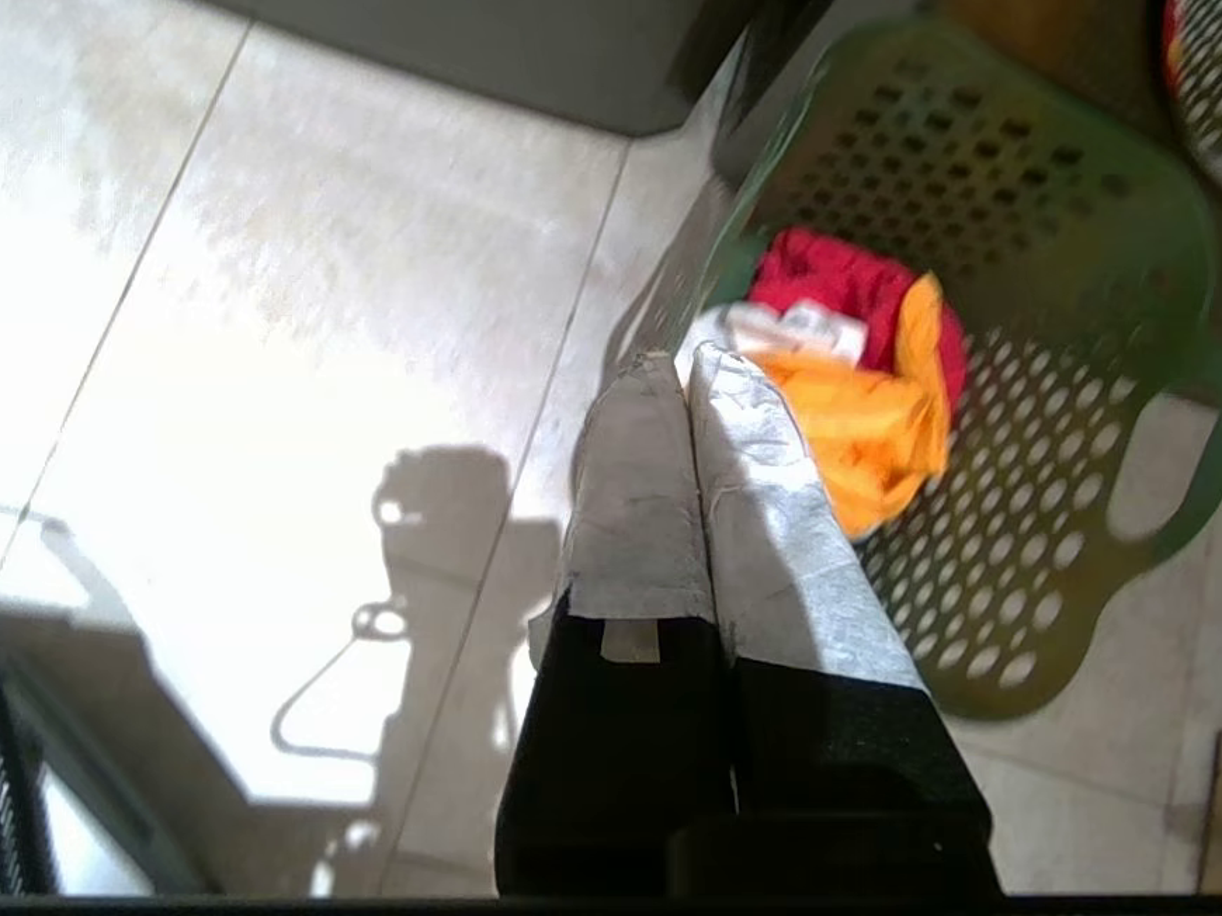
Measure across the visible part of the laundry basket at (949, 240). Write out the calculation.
Actual size ≈ 35.9 cm
Edges: (835, 42), (1142, 574)
Size in the image = √((1142 − 835)² + (574 − 42)²) = 614 px
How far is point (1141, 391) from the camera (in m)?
0.57
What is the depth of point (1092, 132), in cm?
57.5
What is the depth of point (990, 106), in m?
0.59
